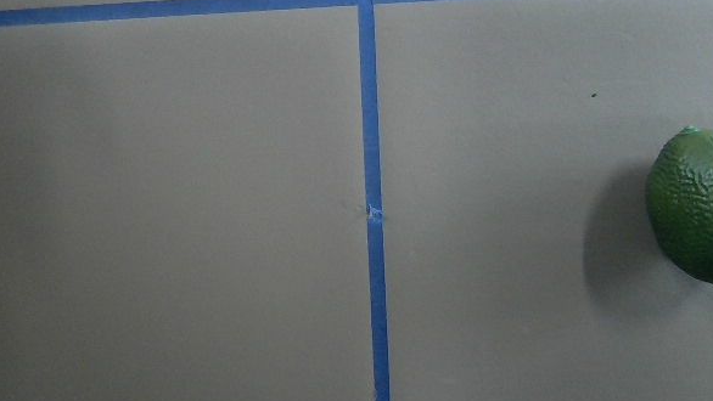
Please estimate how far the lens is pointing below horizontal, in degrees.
84

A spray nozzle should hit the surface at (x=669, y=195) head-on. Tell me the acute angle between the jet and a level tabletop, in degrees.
19

